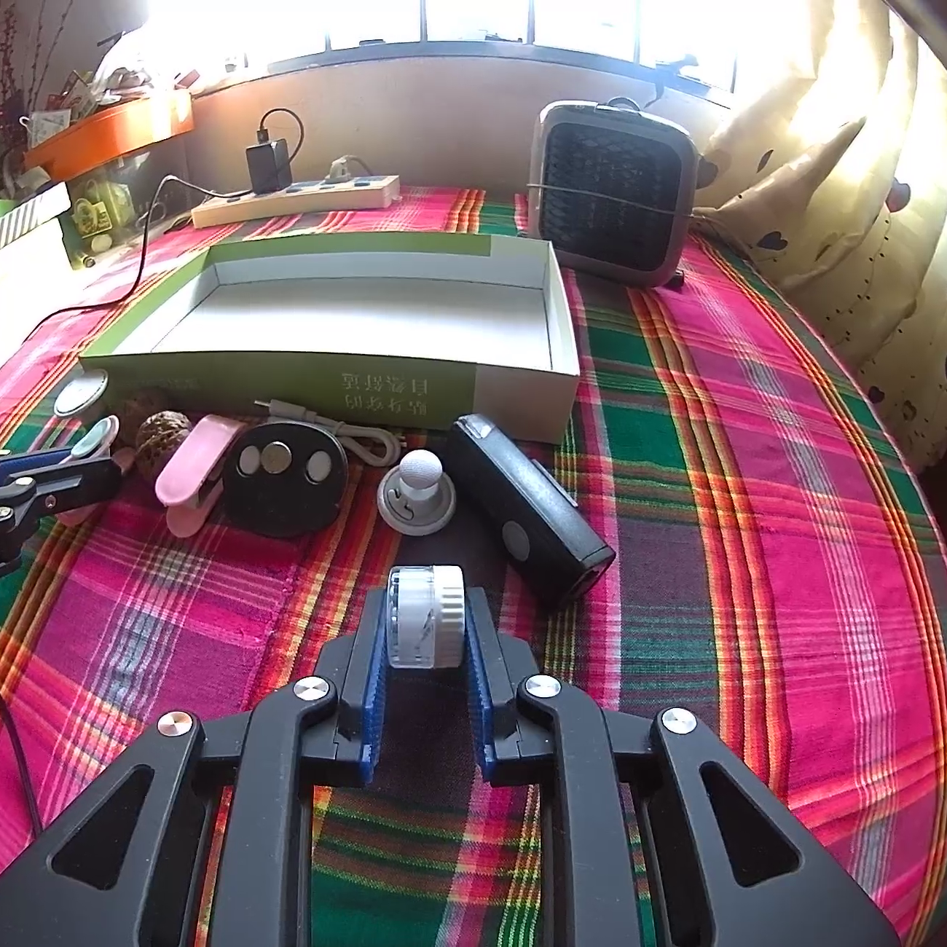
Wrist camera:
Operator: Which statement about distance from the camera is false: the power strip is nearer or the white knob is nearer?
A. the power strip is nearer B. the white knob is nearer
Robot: A
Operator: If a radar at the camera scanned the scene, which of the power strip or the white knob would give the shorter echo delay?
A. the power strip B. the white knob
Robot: B
